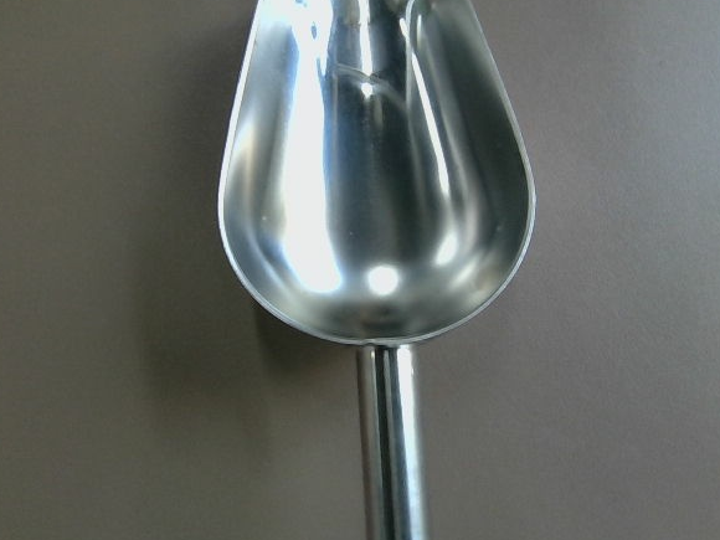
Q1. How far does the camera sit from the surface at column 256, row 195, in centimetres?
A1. 18.8 cm

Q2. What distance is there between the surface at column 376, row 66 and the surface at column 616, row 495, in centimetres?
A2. 17.8 cm

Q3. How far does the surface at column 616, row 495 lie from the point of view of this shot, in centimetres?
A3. 20.6 cm

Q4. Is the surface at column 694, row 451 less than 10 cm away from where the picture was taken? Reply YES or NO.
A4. NO

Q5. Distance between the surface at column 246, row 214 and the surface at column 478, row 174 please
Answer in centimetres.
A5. 7.7 cm

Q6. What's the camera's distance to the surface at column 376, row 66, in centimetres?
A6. 20.9 cm

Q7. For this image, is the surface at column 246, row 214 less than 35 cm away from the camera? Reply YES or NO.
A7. YES

